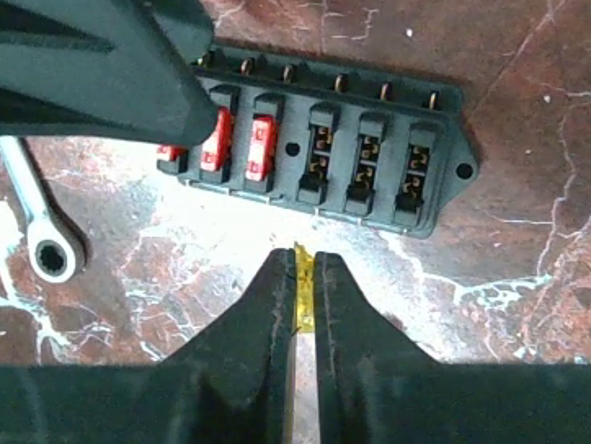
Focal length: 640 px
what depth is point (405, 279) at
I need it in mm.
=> 229 millimeters.
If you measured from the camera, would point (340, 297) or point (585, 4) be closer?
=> Point (340, 297).
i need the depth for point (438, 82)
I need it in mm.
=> 202 millimeters.
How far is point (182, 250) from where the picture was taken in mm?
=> 251 millimeters.
